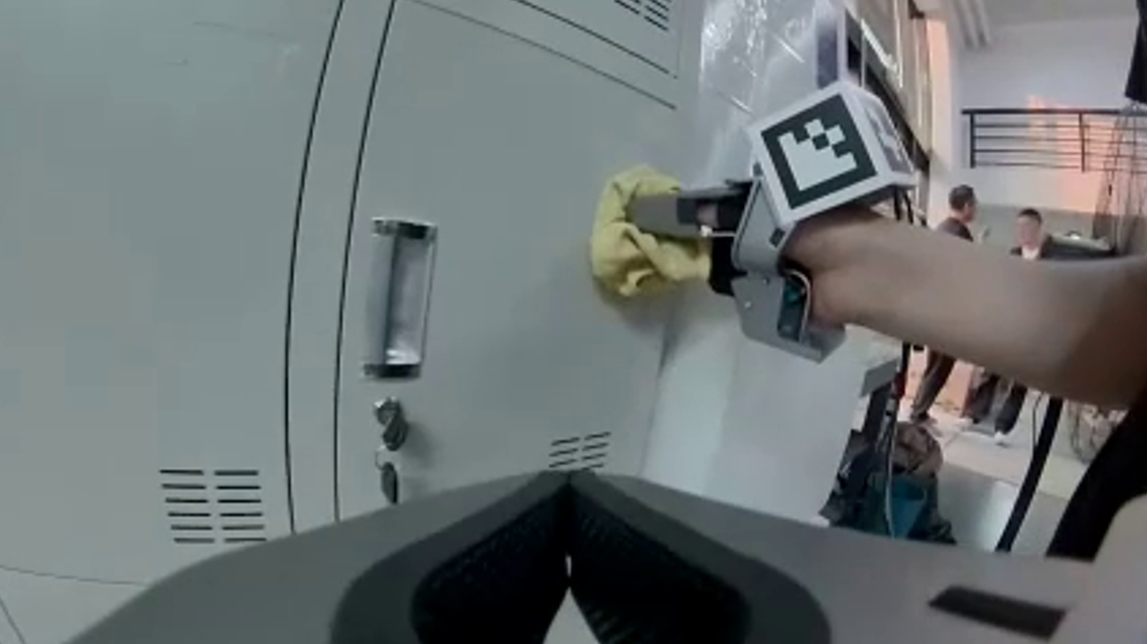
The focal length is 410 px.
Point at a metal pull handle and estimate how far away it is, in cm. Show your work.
Pixel: (400, 273)
Endpoints: (393, 377), (405, 220)
Apparent size = √((405 − 393)² + (377 − 220)²) = 157 px
True size ≈ 10.6 cm
Distance = focal length × true size / apparent size = 410 × 10.6 / 157 = 27.7 cm
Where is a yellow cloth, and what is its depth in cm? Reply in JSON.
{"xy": [631, 262], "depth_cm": 33.2}
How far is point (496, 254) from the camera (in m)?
0.293
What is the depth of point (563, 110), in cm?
30.7
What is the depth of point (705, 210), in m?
0.268
